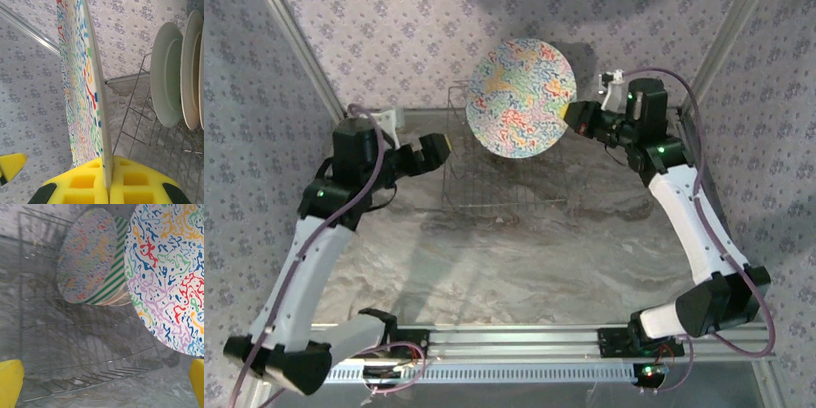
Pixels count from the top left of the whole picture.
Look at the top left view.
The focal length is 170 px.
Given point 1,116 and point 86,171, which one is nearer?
point 86,171

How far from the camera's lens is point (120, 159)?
8.5cm

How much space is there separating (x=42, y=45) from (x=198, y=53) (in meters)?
0.693

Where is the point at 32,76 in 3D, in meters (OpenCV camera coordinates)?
(-0.315, -0.114, 0.757)

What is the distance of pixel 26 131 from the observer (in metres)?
0.740

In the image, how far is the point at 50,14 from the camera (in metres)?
0.615

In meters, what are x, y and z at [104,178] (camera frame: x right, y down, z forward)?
(0.001, 0.030, 0.066)

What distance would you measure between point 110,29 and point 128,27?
6.8cm

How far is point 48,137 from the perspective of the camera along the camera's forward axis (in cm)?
79.3

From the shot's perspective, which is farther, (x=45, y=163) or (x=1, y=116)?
(x=45, y=163)

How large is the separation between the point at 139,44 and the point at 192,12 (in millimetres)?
294

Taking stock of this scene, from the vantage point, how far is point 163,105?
1.145ft

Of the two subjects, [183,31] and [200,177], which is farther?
[183,31]

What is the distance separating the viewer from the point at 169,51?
1.129ft

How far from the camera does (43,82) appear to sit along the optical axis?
78.6 centimetres

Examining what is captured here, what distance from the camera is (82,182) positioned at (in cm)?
7.2

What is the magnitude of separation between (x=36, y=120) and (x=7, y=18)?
450mm
